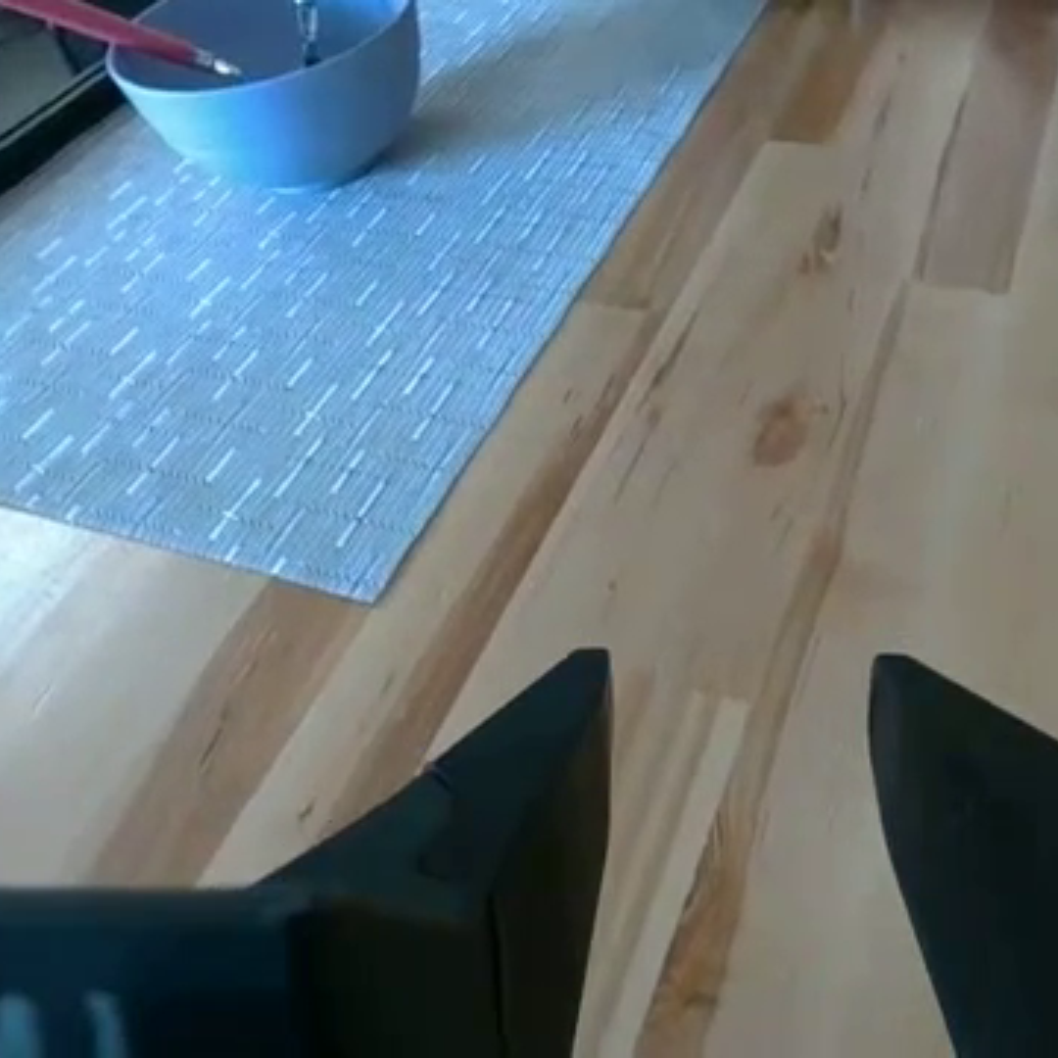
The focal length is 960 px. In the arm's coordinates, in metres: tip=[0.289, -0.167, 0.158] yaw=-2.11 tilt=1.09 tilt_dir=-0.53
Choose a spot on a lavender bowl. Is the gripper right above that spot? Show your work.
Lavender bowl: pixel (286, 127)
Where the gripper would land: below the picture
Offset right in the picture ~ -0.193 m
Offset up in the picture ~ 0.380 m
Picture right, in the arm's axes = (cos(yaw), sin(yaw)) = (cos(-2.11), sin(-2.11)) = (-0.513, -0.858)
Picture up, in the arm's axes = (-sin(yaw), cos(yaw)) = (0.858, -0.513)
Move = offset right * picture right + offset up * picture up = -0.193 * (-0.513, -0.858) + 0.380 * (0.858, -0.513) = (0.425, -0.029) m
Goal = tip + move = (0.289, -0.167) + (0.425, -0.029) = (0.714, -0.196) m
Distance to move = sqrt(0.425**2 + (-0.029)**2) = 0.426 m
Lined up (within 0.02 m)? 0.426 >= 0.02, so no
